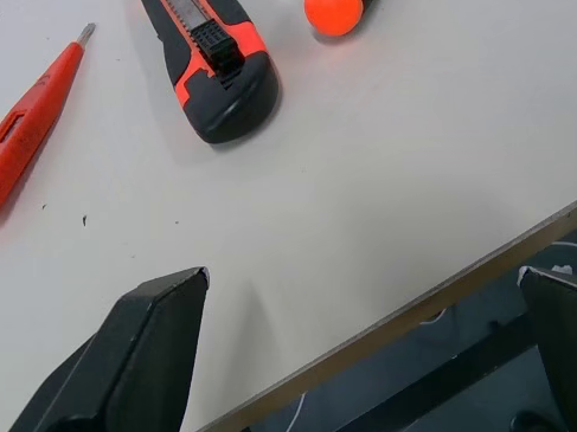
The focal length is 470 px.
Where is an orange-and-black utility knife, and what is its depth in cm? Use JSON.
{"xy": [223, 75], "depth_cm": 15.5}
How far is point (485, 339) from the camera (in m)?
0.80
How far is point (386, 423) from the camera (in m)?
0.79
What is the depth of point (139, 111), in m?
0.18
